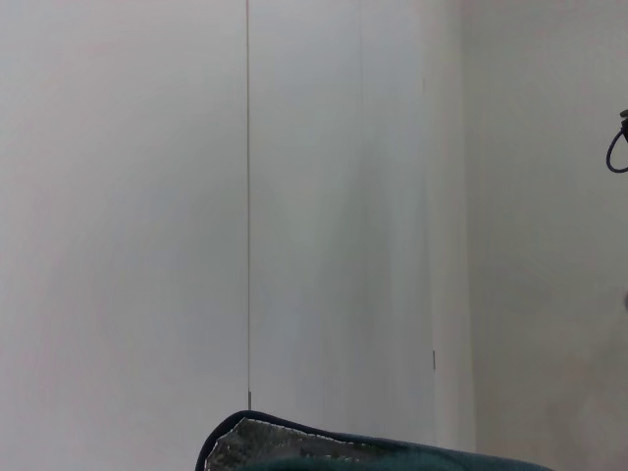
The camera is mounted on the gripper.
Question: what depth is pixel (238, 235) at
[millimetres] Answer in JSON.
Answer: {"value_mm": 705}

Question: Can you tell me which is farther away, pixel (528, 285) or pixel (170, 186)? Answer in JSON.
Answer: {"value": "pixel (528, 285)"}

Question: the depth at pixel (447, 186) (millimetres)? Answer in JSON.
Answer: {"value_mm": 1599}

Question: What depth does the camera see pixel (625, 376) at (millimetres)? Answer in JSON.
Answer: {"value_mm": 1577}

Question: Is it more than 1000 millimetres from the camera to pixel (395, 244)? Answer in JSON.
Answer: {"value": true}

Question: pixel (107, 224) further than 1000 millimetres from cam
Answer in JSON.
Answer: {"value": false}

